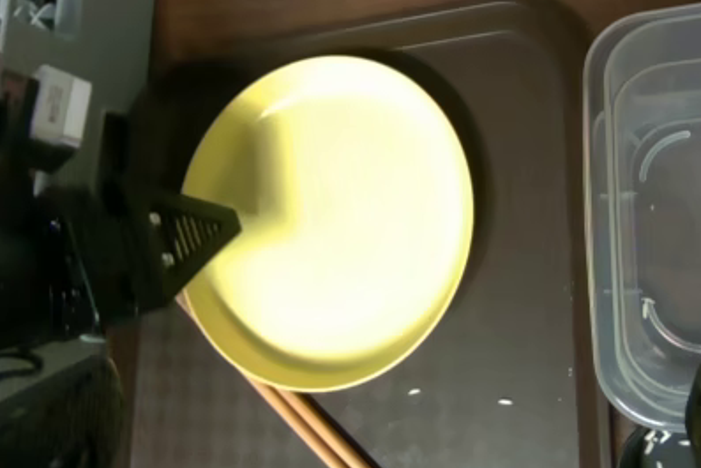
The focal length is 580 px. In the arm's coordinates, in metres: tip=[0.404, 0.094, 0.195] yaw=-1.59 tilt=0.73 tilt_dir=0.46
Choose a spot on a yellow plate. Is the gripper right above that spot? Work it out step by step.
Yellow plate: pixel (329, 156)
Going straight down, the gripper lands at: (555, 350)
Offset right in the image ≈ -0.124 m
Offset up in the image ≈ 0.108 m
Image right, in the arm's axes = (cos(yaw), sin(yaw)) = (cos(-1.59), sin(-1.59)) = (-0.019, -1.000)
Image up, in the arm's axes = (-sin(yaw), cos(yaw)) = (1.000, -0.019)
Move = offset right · image right + offset up · image up = -0.124 · (-0.019, -1.000) + 0.108 · (1.000, -0.019) = (0.110, 0.122) m
New position = tip + move = (0.404, 0.094) + (0.110, 0.122) = (0.514, 0.216) m
Length of the move = √(0.110² + 0.122²) = 0.164 m
Lined up (within 0.02 m)? 0.164 ≥ 0.02, so no
